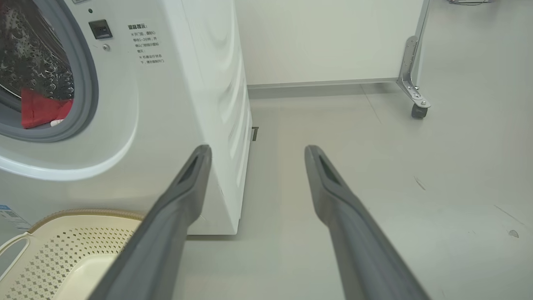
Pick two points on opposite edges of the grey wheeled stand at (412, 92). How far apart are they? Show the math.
Physical size ~ 24.8 cm
Opposite edges: (405, 46), (417, 118)
Apparent size = sqrt((417 - 405)**2 + (118 - 46)**2) = 73 px
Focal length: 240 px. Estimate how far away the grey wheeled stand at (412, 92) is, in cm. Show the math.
Depth = focal length * physical size / apparent size = 240 * 24.8 / 73 = 81.5 cm
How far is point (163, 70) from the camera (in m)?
0.28
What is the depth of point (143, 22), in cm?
25.3
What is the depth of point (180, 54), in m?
0.28
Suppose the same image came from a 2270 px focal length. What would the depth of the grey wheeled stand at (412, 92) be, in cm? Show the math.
Depth = focal length * physical size / apparent size = 2270 * 24.8 / 73 = 771.2 cm
